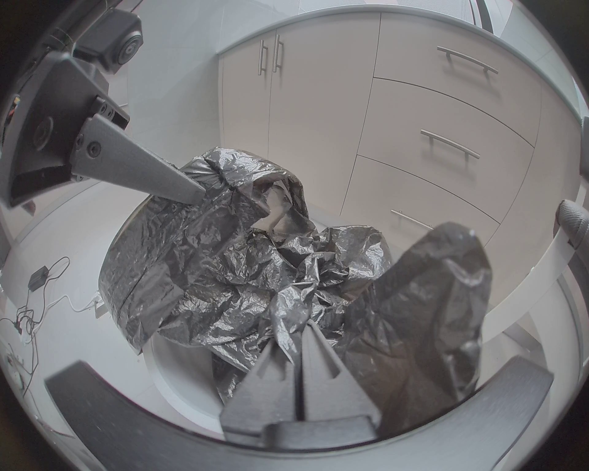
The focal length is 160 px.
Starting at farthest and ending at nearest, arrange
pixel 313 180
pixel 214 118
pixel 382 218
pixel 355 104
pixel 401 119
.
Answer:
pixel 214 118, pixel 313 180, pixel 382 218, pixel 355 104, pixel 401 119

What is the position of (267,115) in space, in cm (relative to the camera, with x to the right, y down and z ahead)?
(-10.8, -47.6, 53.7)

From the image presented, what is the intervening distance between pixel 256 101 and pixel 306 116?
0.865 ft

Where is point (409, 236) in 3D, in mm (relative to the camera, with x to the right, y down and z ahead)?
(353, 3, 423)

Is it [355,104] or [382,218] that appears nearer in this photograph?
[355,104]

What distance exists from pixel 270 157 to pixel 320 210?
31.1cm

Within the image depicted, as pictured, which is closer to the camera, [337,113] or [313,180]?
[337,113]

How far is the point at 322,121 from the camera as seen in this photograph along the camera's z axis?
1.403ft

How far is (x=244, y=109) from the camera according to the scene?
58.5 centimetres

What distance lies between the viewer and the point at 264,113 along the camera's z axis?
0.54m

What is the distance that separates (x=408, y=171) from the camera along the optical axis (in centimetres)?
35.0

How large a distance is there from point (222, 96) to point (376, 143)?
2.615 ft

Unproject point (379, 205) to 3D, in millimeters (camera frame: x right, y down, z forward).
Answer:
(262, -93, 446)

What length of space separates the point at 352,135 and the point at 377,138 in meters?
0.07

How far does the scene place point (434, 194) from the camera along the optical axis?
32.7 centimetres

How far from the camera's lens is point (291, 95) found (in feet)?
1.43

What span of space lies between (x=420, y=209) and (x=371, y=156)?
202 mm

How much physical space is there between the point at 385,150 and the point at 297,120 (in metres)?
0.31

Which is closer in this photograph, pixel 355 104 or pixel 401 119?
pixel 401 119

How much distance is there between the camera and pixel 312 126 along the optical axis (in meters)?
0.46

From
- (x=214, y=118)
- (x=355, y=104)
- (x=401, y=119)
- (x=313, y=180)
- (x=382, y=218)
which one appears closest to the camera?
(x=401, y=119)

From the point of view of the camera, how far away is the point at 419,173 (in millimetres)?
331

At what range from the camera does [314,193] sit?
0.58 meters
